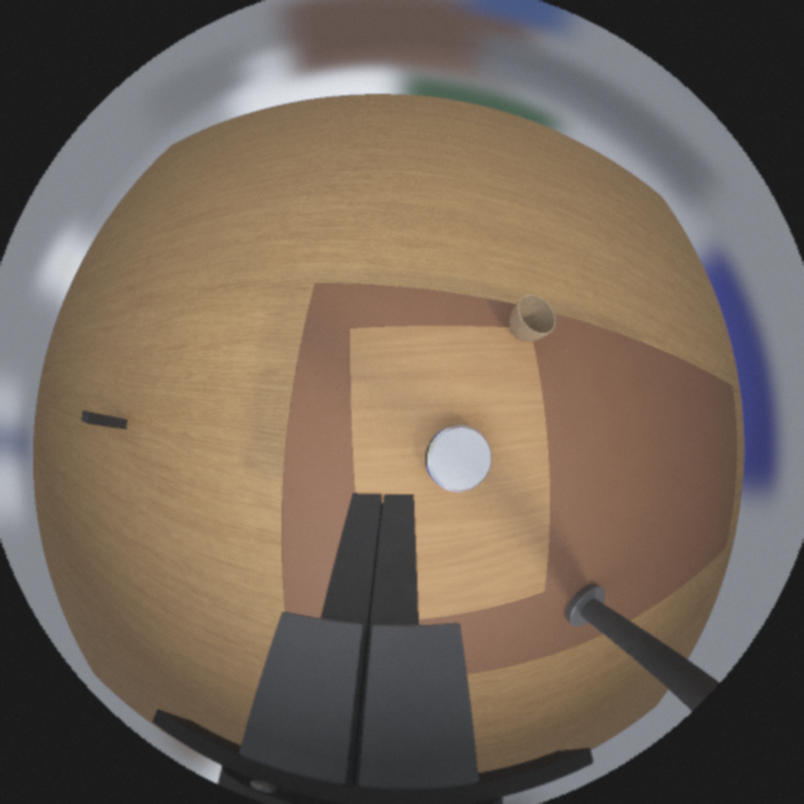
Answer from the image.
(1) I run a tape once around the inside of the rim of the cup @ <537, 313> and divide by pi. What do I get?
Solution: 0.063 m.
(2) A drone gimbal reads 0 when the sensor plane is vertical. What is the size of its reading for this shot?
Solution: 80 degrees.
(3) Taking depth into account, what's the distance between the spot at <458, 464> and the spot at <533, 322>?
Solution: 0.266 m.
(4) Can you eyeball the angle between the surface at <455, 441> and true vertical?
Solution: 90 degrees.
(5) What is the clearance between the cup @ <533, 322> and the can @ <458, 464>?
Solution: 0.160 m.
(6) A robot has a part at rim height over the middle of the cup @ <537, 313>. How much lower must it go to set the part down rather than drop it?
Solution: 0.050 m.
